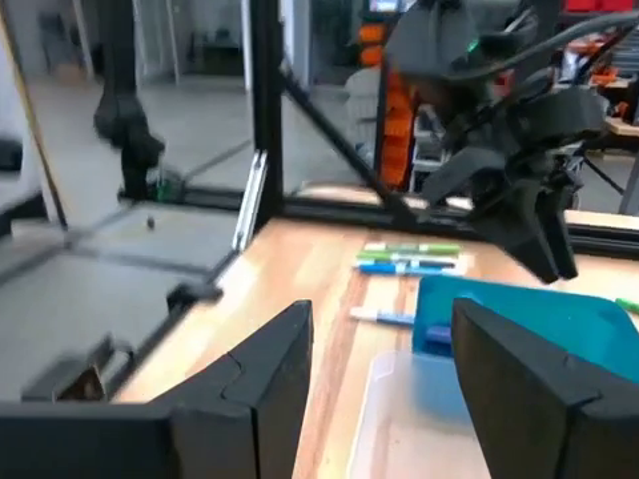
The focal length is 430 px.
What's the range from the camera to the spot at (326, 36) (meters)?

4.648 meters

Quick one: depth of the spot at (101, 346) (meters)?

0.371 meters

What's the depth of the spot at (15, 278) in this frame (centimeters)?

206.4 centimeters

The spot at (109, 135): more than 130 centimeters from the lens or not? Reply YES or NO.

NO

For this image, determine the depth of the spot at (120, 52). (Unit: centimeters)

67.3 centimeters

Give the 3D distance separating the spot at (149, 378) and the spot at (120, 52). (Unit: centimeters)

52.3 centimeters

